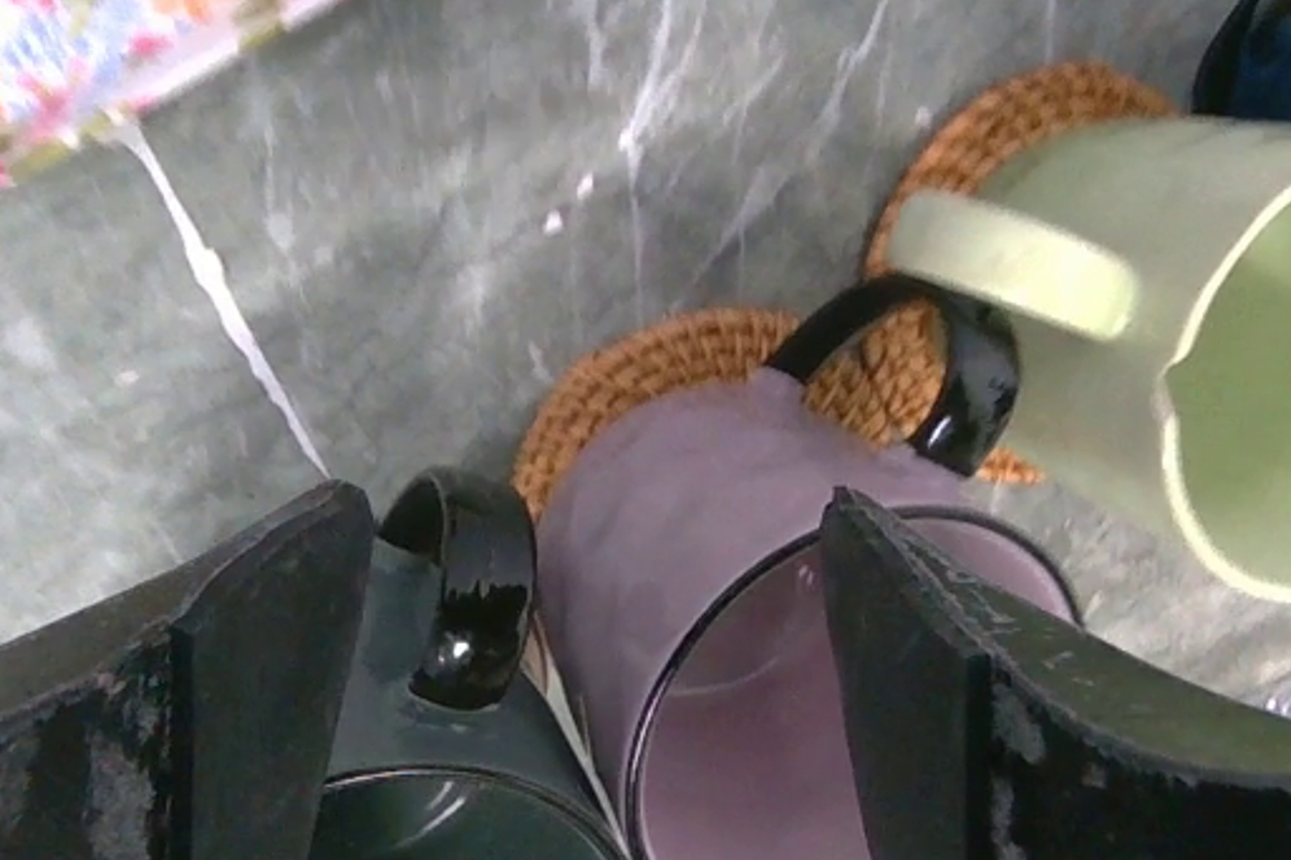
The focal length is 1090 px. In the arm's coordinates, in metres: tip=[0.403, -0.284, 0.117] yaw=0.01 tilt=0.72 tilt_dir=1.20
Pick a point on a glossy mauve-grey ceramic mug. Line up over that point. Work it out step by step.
Glossy mauve-grey ceramic mug: pixel (694, 493)
Where the gripper would land: (467, 355)
Offset right in the picture ≈ 0.030 m
Offset up in the picture ≈ -0.013 m
Picture right, in the arm's axes = (cos(yaw), sin(yaw)) = (cos(0.01), sin(0.01)) = (1.000, 0.010)
Picture up, in the arm's axes = (-sin(yaw), cos(yaw)) = (-0.010, 1.000)
Move = offset right * picture right + offset up * picture up = 0.030 * (1.000, 0.010) + (-0.013) * (-0.010, 1.000) = (0.030, -0.013) m
New position = tip + move = (0.403, -0.284) + (0.030, -0.013) = (0.433, -0.297) m
Distance to move = sqrt(0.030^2 + (-0.013)^2) = 0.033 m
Lined up before the move (within 0.02 m)? 0.033 >= 0.02, so no
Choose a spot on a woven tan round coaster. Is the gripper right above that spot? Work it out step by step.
Woven tan round coaster: pixel (1065, 97)
Where the gripper would land: (467, 355)
Offset right in the picture ≈ 0.145 m
Offset up in the picture ≈ 0.059 m
Picture right, in the arm's axes = (cos(yaw), sin(yaw)) = (cos(0.01), sin(0.01)) = (1.000, 0.010)
Picture up, in the arm's axes = (-sin(yaw), cos(yaw)) = (-0.010, 1.000)
Move = offset right * picture right + offset up * picture up = 0.145 * (1.000, 0.010) + 0.059 * (-0.010, 1.000) = (0.144, 0.060) m
New position = tip + move = (0.403, -0.284) + (0.144, 0.060) = (0.547, -0.224) m
Distance to move = sqrt(0.144^2 + 0.060^2) = 0.156 m
Lined up (within 0.02 m)? 0.156 >= 0.02, so no
